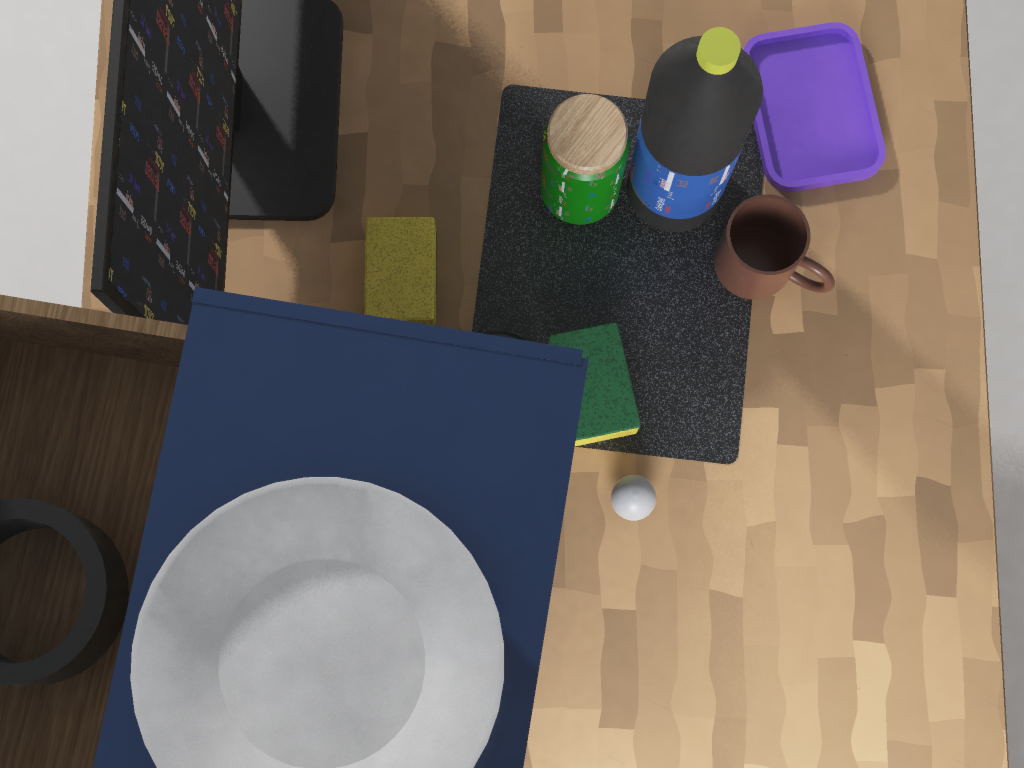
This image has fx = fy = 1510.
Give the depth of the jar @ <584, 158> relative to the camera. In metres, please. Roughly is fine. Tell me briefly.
The jar @ <584, 158> lies at roughly 1.2 metres from the camera.

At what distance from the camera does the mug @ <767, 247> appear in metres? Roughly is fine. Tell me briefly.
Looking through the camera, the mug @ <767, 247> is about 1.4 metres away.

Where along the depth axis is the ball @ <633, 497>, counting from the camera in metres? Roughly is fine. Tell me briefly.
The camera is separated from the ball @ <633, 497> by 1.3 metres.

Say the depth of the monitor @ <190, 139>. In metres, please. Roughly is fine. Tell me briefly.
In camera coordinates, the monitor @ <190, 139> has a depth of 1.1 metres.

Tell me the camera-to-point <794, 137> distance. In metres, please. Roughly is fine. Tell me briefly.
From the viewpoint of this photo, point <794, 137> is 1.4 metres away.

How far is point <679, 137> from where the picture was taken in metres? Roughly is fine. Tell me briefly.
Point <679, 137> lies at roughly 1.2 metres from the camera.

